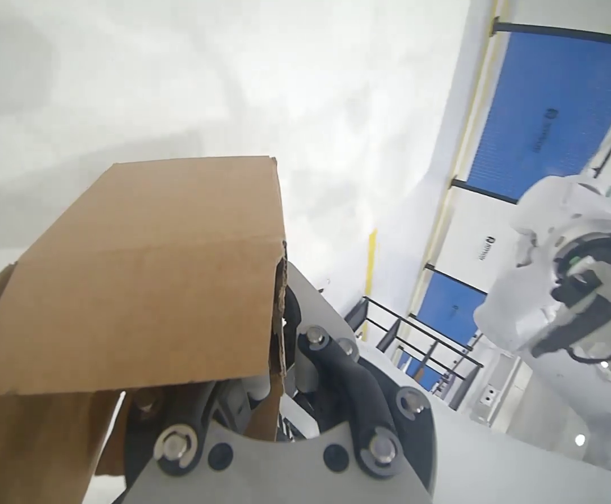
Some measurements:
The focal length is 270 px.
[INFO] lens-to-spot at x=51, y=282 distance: 57 mm.
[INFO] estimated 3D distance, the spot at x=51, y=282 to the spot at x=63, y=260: 7 mm.
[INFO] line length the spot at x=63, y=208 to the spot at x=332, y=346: 165 mm.
